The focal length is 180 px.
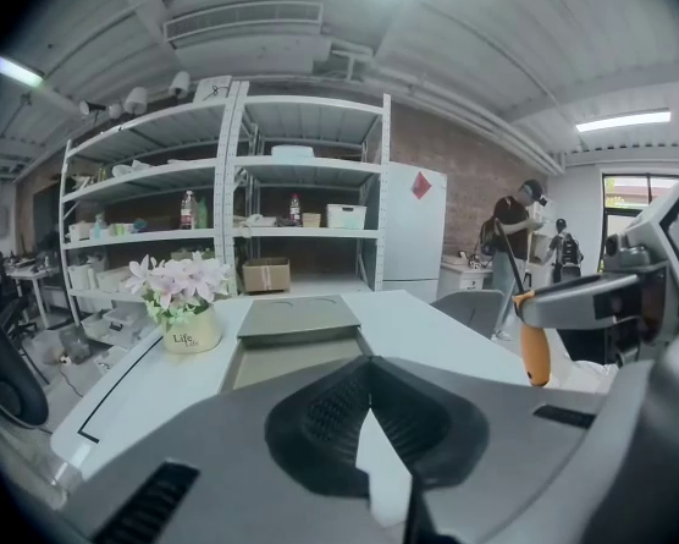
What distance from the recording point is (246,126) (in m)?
1.23

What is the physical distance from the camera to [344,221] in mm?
1130

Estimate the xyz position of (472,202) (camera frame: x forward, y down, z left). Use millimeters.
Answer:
(1909, -899, -1671)

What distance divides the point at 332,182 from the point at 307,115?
56.4cm

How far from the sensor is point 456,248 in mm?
2016

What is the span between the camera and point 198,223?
46.64 inches

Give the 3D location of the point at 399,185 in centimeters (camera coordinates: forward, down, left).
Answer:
(115.1, -60.1, -40.6)

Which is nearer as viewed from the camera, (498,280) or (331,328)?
(331,328)

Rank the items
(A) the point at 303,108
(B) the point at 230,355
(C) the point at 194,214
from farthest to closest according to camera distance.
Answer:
(C) the point at 194,214
(A) the point at 303,108
(B) the point at 230,355

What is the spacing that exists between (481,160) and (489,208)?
26.30 inches

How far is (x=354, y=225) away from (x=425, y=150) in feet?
4.78

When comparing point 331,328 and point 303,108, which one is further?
point 303,108

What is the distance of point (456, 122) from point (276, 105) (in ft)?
6.98

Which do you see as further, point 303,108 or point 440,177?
point 440,177

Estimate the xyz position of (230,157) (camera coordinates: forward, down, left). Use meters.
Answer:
(0.924, -0.670, 0.663)

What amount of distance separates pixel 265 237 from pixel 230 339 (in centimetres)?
141.4

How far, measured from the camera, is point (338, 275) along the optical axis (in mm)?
1671

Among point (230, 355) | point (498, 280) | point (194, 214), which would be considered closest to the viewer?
point (230, 355)

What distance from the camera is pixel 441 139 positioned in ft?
5.51

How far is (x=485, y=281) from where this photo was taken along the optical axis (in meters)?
1.53

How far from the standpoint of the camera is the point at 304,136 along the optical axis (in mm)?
1424

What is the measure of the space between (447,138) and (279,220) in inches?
84.79

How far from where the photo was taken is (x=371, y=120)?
109.1cm
